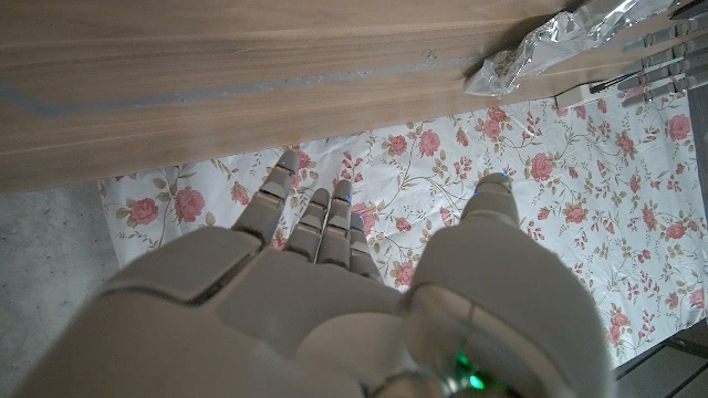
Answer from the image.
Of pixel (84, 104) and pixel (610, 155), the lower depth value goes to pixel (84, 104).
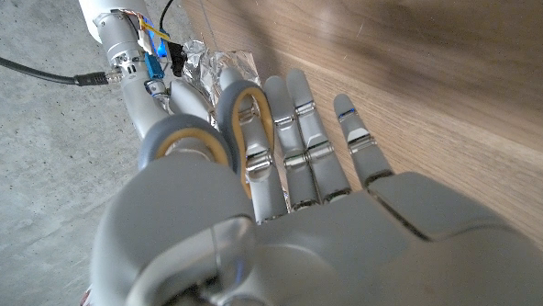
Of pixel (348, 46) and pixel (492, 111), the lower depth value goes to pixel (492, 111).
